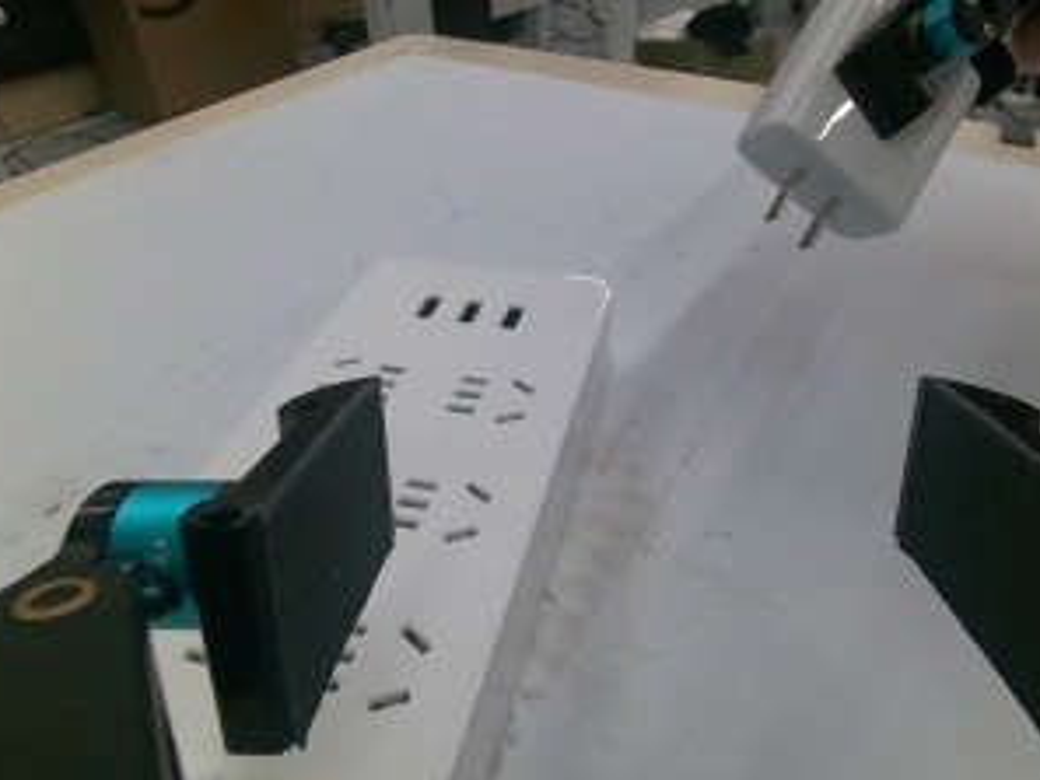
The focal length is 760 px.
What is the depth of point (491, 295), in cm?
25.3
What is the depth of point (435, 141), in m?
0.43
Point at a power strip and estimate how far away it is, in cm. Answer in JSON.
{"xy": [481, 341], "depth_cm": 23.3}
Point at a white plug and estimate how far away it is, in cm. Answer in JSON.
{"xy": [849, 173], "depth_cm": 19.1}
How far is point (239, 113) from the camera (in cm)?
48.0
